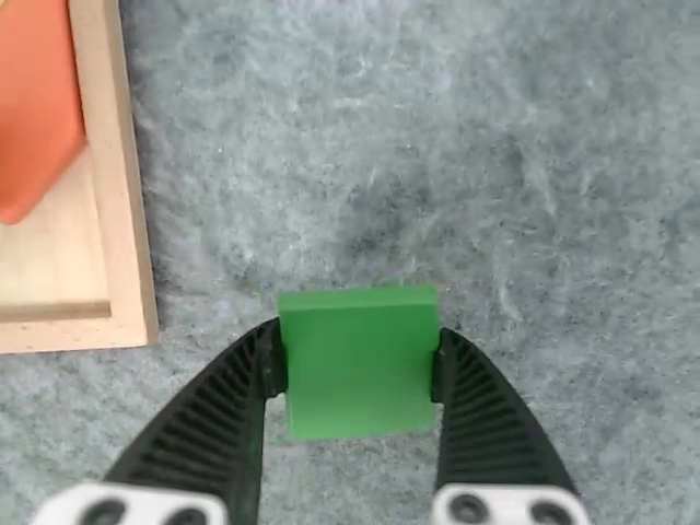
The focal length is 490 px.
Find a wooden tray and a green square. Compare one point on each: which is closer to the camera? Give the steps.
Wooden tray: at (77, 281), depth ≈ 15.6 cm
Green square: at (361, 347), depth ≈ 12.4 cm
Compare the depths: 12.4 < 15.6
Answer: green square
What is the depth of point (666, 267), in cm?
15.7
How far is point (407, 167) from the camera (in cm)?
15.2
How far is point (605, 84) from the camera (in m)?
0.147
